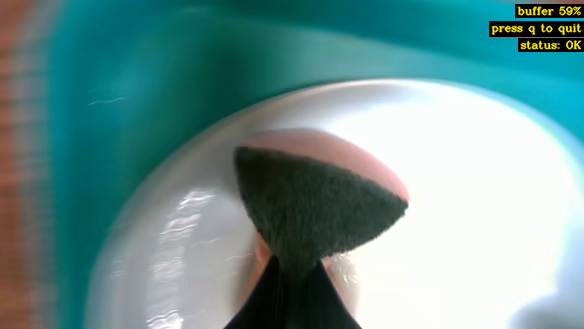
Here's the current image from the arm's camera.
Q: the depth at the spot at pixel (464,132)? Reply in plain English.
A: The camera sees the spot at pixel (464,132) at a depth of 11.4cm.
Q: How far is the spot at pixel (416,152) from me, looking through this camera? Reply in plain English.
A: In this image, the depth of the spot at pixel (416,152) is roughly 11.6cm.
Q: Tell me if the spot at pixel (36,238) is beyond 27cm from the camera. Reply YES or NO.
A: NO.
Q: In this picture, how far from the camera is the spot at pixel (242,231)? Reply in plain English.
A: The depth at the spot at pixel (242,231) is 11.9cm.
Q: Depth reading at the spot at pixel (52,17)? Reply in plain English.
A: Seen from the camera, the spot at pixel (52,17) lies at a depth of 9.9cm.
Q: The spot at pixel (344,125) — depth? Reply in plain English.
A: Relative to the camera, the spot at pixel (344,125) sits at a depth of 11.3cm.
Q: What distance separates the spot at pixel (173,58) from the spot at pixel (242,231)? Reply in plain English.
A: The direct distance between the spot at pixel (173,58) and the spot at pixel (242,231) works out to 6.9cm.
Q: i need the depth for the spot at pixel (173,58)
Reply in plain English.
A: The range from the camera to the spot at pixel (173,58) is 10.2cm.
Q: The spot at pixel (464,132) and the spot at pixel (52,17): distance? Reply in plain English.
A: Straight-line distance, the spot at pixel (464,132) to the spot at pixel (52,17): 15.3cm.
